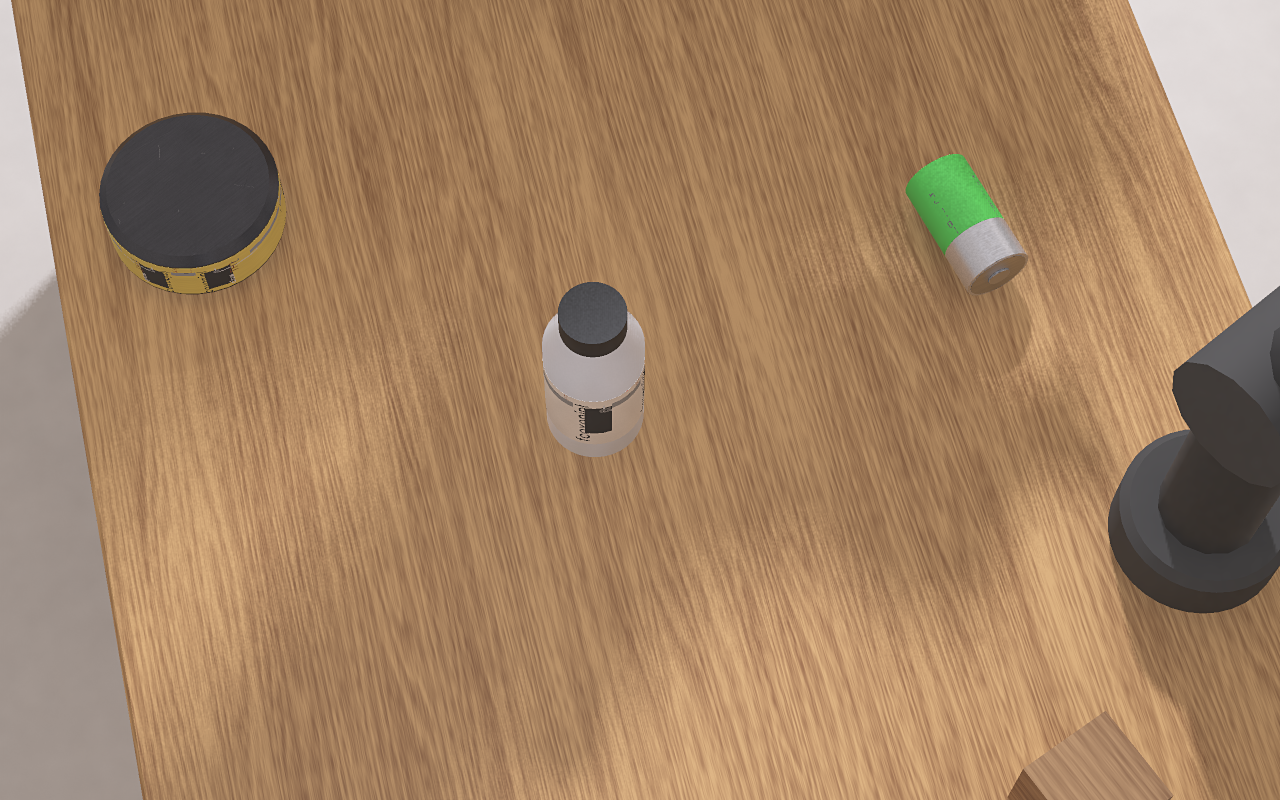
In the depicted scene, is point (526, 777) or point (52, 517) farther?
point (52, 517)

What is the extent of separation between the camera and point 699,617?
3.463ft

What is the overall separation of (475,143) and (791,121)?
0.516 ft

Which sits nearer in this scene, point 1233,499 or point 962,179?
point 1233,499

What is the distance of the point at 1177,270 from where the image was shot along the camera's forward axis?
44.56 inches

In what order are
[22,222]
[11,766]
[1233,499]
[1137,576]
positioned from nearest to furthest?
[1233,499]
[1137,576]
[11,766]
[22,222]

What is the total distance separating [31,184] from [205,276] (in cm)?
84.7

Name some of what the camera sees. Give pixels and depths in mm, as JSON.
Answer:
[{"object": "can", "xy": [193, 203], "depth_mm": 1104}, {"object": "bottle", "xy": [594, 371], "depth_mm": 1016}]

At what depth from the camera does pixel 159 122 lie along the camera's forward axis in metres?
1.122

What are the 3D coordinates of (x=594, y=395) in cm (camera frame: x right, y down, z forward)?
(-2.0, -0.2, 102.7)

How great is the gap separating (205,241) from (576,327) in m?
0.204

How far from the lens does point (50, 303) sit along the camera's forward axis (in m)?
1.847

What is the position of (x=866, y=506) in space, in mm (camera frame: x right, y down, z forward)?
(104, 49, 1079)

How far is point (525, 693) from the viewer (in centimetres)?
104.0

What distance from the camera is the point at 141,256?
1.095 m

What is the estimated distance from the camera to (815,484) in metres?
1.083

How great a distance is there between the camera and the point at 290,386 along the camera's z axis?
43.40 inches

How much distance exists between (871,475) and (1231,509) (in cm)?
17.3
